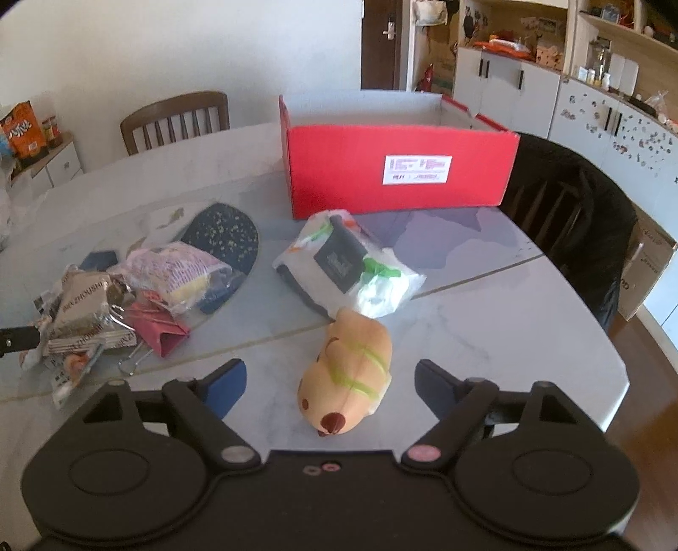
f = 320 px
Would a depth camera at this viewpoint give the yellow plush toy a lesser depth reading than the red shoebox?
yes
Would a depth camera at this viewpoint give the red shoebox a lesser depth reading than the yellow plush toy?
no
